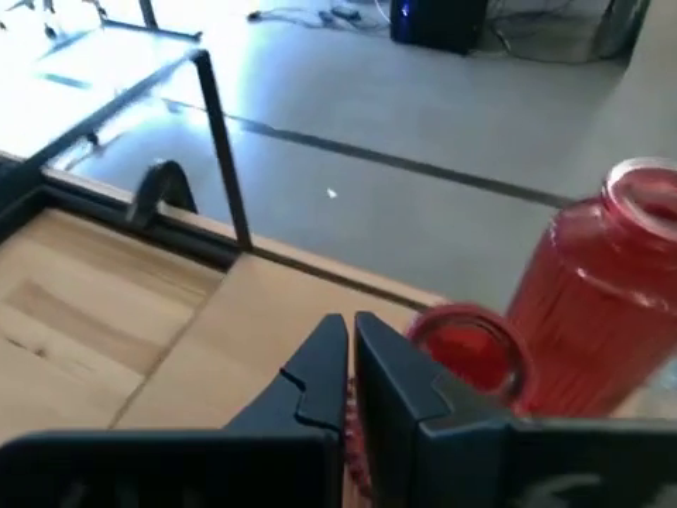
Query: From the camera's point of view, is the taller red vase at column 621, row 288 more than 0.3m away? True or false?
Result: False.
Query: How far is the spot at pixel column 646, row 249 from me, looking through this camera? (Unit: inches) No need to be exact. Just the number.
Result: 5
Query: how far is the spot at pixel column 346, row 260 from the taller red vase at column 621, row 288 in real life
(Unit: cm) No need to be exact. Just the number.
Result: 139
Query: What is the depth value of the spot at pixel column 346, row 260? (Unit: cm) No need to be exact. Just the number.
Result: 153
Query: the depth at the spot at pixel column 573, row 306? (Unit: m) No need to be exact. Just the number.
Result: 0.15
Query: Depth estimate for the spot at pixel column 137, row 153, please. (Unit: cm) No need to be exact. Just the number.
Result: 196
